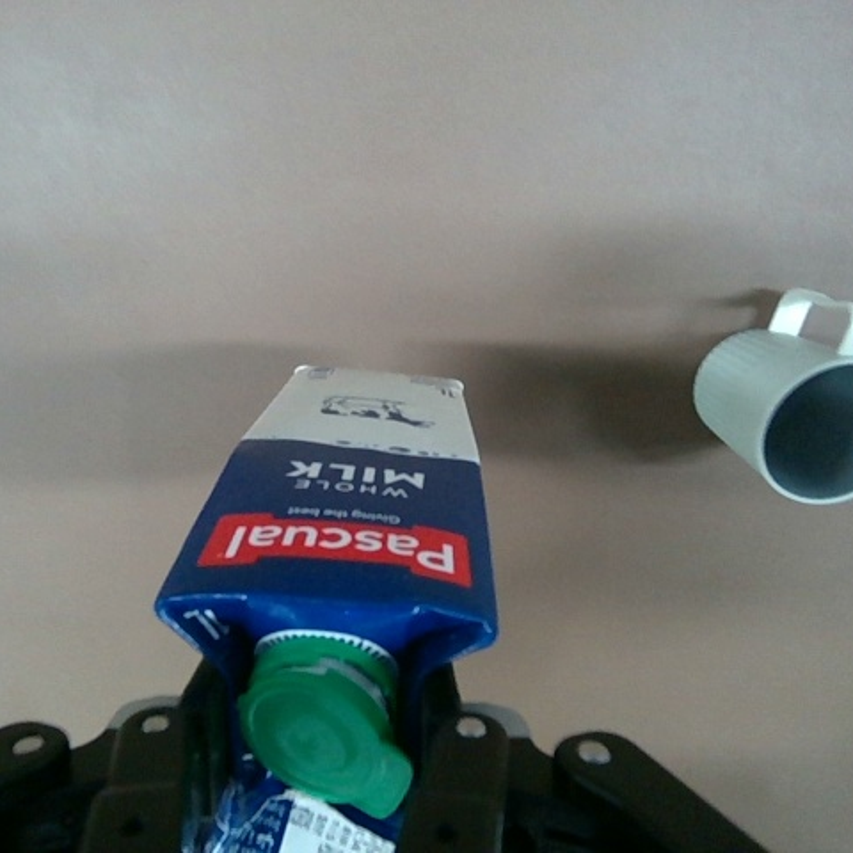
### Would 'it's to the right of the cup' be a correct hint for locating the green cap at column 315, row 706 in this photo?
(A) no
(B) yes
(A) no

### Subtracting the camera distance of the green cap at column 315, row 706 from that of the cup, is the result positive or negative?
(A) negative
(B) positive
(B) positive

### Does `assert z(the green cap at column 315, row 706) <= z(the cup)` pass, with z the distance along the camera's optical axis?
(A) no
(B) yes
(B) yes

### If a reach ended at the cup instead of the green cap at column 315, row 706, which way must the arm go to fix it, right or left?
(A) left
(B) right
(A) left

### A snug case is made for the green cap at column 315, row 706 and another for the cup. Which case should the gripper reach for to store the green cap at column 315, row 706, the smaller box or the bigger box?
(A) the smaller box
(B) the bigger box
(A) the smaller box

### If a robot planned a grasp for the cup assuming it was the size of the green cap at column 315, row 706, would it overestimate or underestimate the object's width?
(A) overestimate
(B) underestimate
(B) underestimate

